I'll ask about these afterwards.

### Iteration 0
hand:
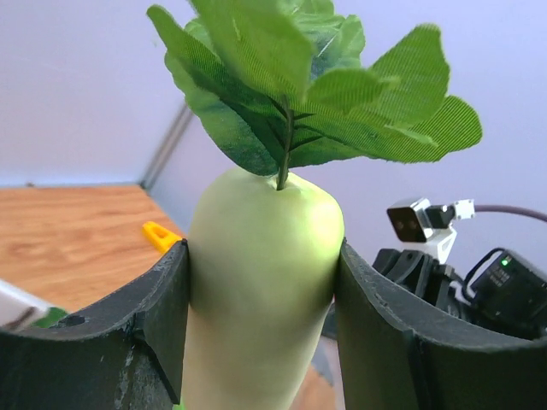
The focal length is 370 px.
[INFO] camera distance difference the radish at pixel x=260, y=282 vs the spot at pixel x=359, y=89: 2.5 cm
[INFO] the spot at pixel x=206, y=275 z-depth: 12.4 cm

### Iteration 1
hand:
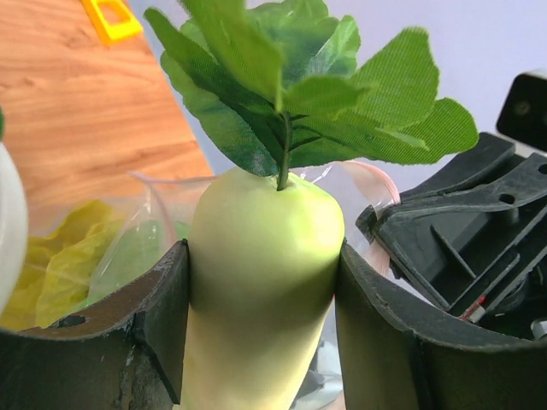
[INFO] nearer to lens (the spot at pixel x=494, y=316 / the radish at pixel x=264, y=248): the radish at pixel x=264, y=248
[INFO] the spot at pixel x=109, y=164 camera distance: 45.9 cm
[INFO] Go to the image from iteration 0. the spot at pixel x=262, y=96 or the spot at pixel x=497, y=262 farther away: the spot at pixel x=497, y=262
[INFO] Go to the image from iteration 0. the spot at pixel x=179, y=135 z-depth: 95.0 cm
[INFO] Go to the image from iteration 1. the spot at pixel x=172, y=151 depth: 57.9 cm
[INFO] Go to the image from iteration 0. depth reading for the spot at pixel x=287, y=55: 8.9 cm
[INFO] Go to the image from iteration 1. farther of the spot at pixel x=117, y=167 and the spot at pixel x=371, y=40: the spot at pixel x=371, y=40
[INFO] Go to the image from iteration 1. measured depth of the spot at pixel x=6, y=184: 19.3 cm
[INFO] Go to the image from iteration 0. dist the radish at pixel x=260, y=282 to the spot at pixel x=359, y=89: 6.4 cm
